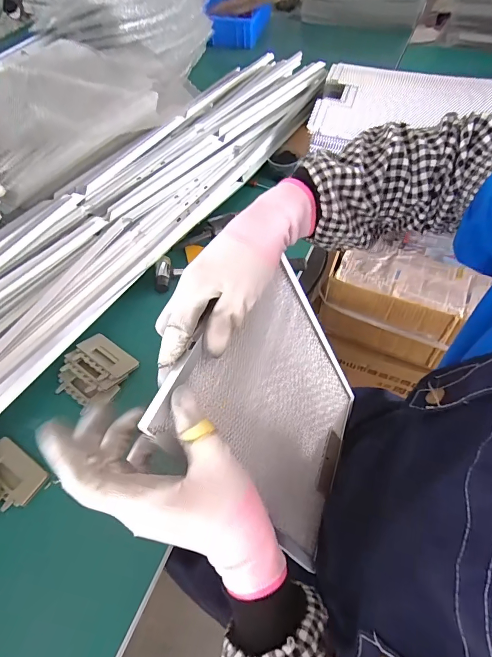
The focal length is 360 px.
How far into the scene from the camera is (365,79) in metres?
0.718

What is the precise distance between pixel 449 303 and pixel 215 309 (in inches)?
25.53

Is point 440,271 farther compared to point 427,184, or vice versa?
point 440,271

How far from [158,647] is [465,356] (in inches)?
50.15

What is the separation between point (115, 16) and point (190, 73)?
10.51 inches

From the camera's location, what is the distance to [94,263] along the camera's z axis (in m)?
0.539

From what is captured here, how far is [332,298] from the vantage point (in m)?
0.758

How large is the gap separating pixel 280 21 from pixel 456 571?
1296 mm

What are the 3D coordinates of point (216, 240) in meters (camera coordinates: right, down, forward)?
(-0.024, -0.071, 0.291)

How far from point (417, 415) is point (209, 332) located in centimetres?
18.2

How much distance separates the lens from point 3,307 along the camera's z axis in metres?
0.497

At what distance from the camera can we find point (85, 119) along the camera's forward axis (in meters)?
0.563

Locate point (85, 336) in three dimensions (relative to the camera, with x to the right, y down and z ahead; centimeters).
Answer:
(-23.5, 1.1, 53.2)

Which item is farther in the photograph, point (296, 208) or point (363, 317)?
point (363, 317)

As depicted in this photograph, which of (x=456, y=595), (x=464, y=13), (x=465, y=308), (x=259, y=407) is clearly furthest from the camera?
(x=464, y=13)

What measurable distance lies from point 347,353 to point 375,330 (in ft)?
0.404

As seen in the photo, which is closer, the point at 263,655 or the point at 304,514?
the point at 263,655

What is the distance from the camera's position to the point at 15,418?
0.478 meters

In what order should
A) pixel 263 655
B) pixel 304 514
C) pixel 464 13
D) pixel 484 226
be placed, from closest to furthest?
1. pixel 263 655
2. pixel 484 226
3. pixel 304 514
4. pixel 464 13

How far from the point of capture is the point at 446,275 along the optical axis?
0.798 m

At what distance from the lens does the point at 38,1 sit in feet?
4.283

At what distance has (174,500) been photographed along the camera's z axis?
22.8 cm

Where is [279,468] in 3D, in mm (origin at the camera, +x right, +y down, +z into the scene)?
(38, 159, 413)
